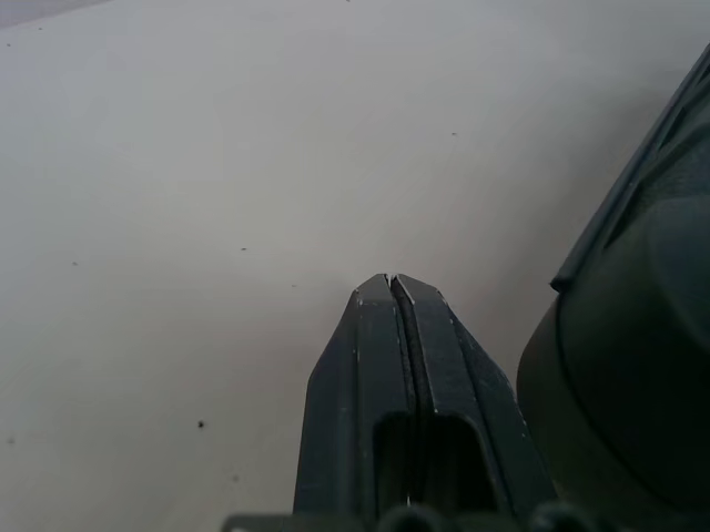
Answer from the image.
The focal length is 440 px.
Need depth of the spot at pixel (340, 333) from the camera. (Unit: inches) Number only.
2.9
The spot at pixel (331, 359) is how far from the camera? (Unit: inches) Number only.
2.7
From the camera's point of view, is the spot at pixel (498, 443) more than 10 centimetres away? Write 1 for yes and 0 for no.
0
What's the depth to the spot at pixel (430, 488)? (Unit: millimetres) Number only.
64
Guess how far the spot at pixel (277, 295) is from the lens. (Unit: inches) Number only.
4.4
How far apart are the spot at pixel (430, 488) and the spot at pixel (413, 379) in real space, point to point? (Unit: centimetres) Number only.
1.6
